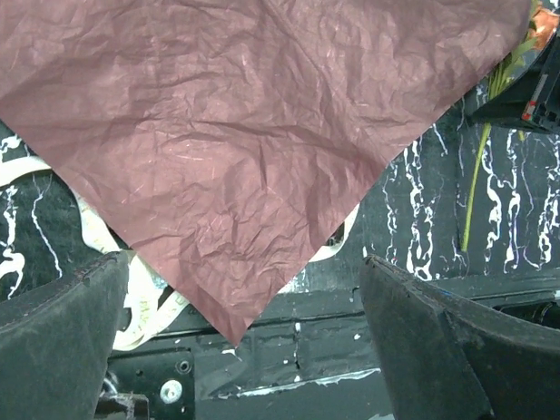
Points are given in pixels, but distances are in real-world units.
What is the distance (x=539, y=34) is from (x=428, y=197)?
23.3cm

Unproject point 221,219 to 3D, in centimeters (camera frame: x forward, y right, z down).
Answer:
(36.7, -5.6, 0.9)

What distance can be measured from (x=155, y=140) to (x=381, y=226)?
10.58 inches

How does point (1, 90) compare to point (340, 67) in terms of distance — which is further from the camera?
point (340, 67)

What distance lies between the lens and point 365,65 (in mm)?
453

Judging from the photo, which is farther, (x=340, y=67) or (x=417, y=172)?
(x=417, y=172)

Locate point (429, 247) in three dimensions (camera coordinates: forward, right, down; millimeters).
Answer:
(494, 182, 46)

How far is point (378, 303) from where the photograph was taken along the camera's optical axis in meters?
0.132

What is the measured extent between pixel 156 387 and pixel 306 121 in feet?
0.984

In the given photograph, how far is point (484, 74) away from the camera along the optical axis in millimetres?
490

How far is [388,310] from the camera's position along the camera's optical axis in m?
0.123

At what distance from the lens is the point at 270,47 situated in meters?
0.402

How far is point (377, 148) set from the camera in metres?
0.458

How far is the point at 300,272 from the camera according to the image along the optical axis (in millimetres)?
413

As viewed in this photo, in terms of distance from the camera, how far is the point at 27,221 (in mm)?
301

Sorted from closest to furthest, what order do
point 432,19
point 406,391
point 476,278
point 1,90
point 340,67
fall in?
point 406,391 → point 1,90 → point 340,67 → point 432,19 → point 476,278

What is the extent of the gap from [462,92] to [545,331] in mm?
461

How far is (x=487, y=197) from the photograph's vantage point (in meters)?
0.543

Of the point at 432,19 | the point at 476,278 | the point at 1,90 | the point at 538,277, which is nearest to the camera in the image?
the point at 1,90

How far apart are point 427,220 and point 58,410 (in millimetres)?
467

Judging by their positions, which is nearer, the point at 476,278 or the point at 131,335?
the point at 131,335

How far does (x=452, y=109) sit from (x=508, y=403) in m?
0.509

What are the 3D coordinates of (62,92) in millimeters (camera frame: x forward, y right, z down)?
(313, -182, -99)
